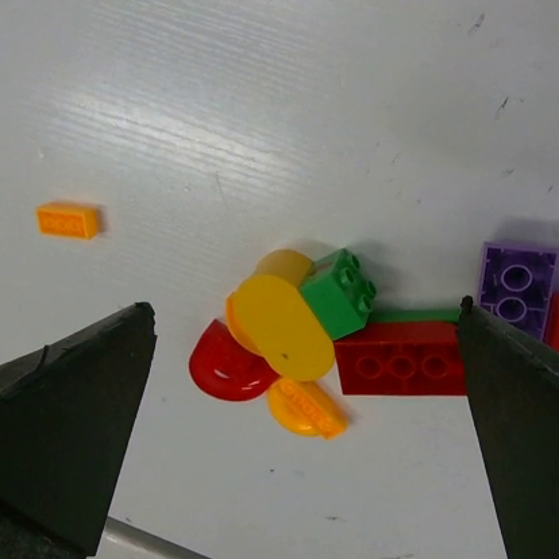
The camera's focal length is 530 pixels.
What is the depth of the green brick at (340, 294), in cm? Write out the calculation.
Physical span ≈ 4.2 cm
Edge pixels: (319, 259), (361, 329)
Span in pixels = √((361 - 319)² + (329 - 259)²) = 82 px
Distance = focal length · physical span / span in pixels = 530 · 4.2 / 82 = 27.1 cm
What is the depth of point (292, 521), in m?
0.364
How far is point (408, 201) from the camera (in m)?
0.256
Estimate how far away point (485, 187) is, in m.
0.245
